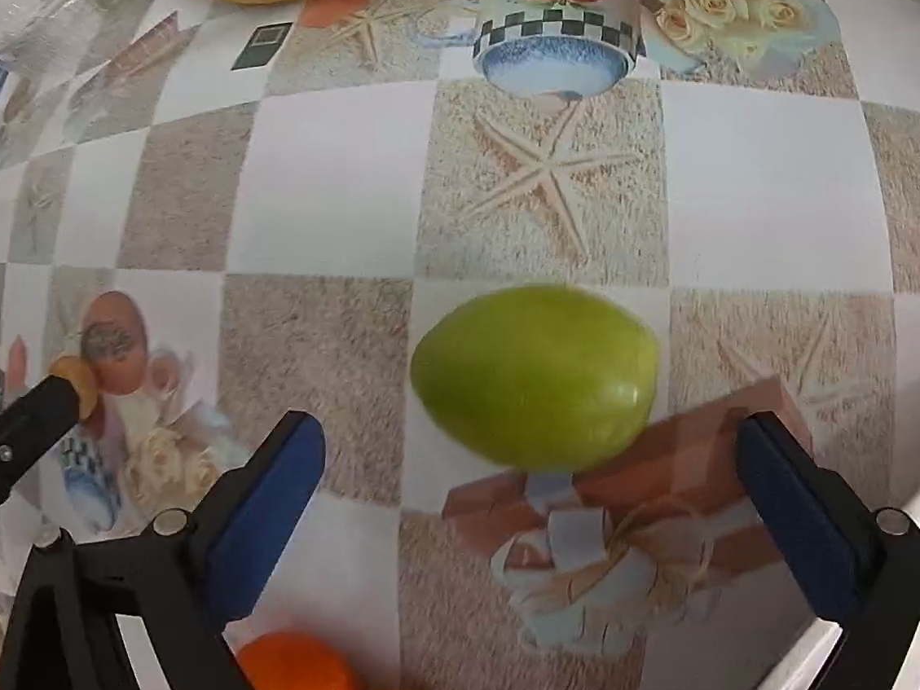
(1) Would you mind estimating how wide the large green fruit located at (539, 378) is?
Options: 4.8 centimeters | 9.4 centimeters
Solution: 4.8 centimeters
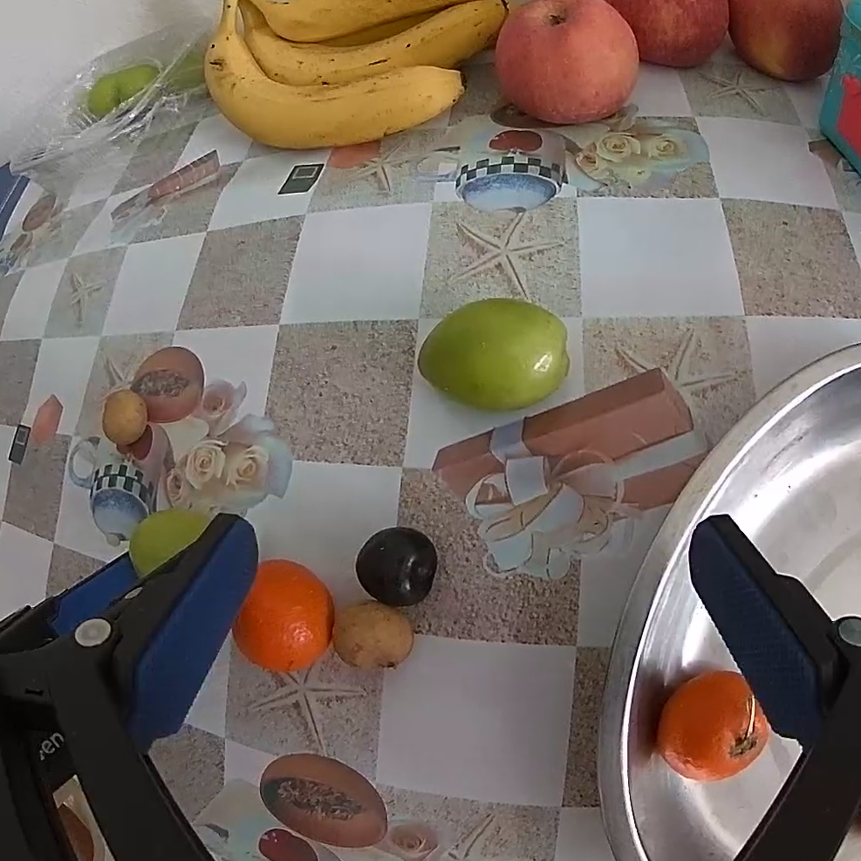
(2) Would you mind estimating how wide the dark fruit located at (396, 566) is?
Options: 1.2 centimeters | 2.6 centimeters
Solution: 2.6 centimeters
